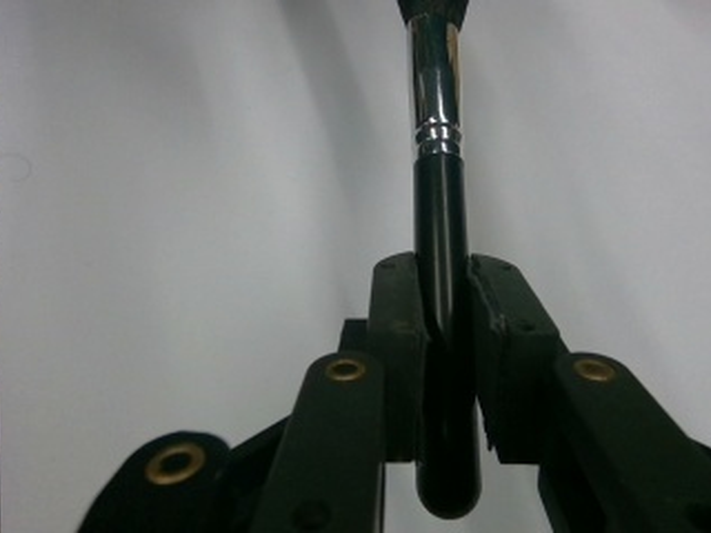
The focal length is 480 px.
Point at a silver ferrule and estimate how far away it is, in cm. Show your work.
Pixel: (432, 32)
Opposite edges: (413, 88), (459, 85)
Apparent size = √((459 - 413)² + (88 - 85)²) = 46 px
Real size ≈ 1.0 cm
Depth = focal length × real size / apparent size = 480 × 1.0 / 46 = 10.4 cm
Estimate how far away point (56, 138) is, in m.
0.17
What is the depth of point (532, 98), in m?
0.19
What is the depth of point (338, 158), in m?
0.18
